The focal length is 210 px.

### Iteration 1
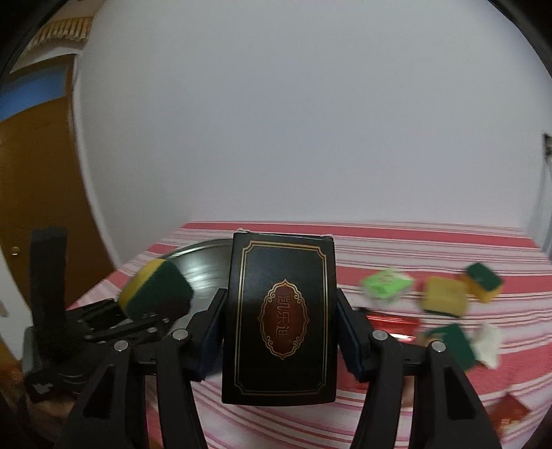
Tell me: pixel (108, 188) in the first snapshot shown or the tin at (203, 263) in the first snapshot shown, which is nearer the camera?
tin at (203, 263) in the first snapshot shown

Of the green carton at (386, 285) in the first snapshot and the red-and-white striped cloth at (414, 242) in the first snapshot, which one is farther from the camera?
red-and-white striped cloth


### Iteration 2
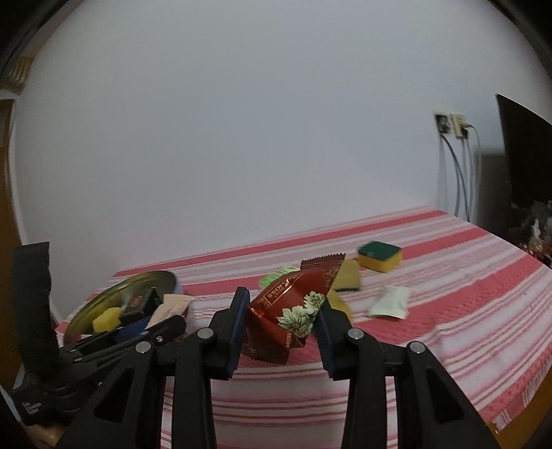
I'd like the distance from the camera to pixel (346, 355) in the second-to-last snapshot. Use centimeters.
8.2


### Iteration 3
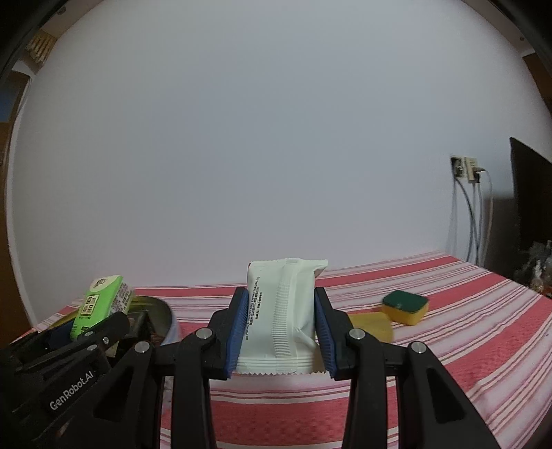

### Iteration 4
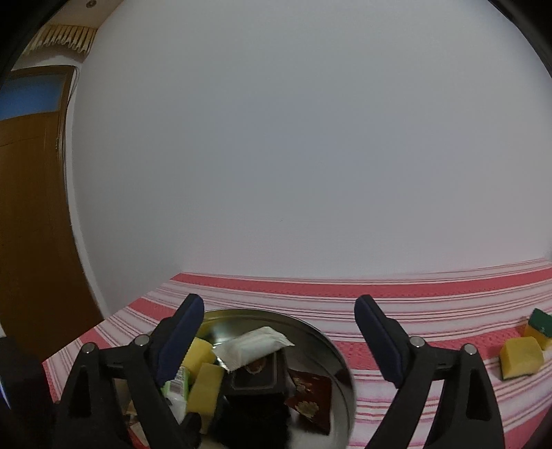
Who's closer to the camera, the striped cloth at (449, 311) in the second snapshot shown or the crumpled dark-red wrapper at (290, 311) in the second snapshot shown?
crumpled dark-red wrapper

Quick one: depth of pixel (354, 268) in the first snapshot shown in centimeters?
35.9

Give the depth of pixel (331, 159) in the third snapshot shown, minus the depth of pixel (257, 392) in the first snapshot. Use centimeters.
41.3

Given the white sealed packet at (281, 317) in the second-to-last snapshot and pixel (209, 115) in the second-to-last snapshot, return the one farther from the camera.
pixel (209, 115) in the second-to-last snapshot

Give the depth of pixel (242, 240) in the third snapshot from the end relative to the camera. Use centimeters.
59.8

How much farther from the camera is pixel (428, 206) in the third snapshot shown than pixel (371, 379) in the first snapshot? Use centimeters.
47.8

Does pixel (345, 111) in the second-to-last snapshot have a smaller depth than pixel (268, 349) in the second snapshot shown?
no

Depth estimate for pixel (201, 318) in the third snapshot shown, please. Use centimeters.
35.8

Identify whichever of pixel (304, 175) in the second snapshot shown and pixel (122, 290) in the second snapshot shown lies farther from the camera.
pixel (304, 175) in the second snapshot shown

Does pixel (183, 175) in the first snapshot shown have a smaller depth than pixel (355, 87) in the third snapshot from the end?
no

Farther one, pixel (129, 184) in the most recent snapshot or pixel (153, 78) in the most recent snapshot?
pixel (129, 184) in the most recent snapshot

